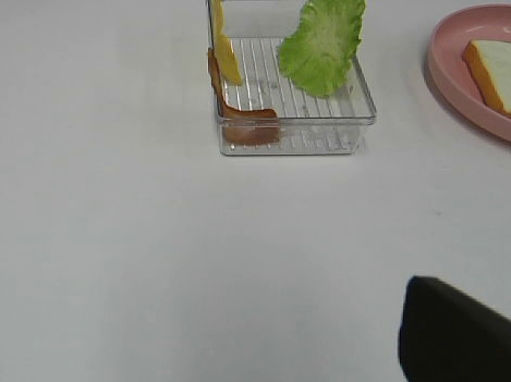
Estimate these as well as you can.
In which lateral direction, left or right, does the lettuce near (315,56) sit relative to the gripper? Tell me briefly.
To reach the lettuce near (315,56), the hand has to go right.

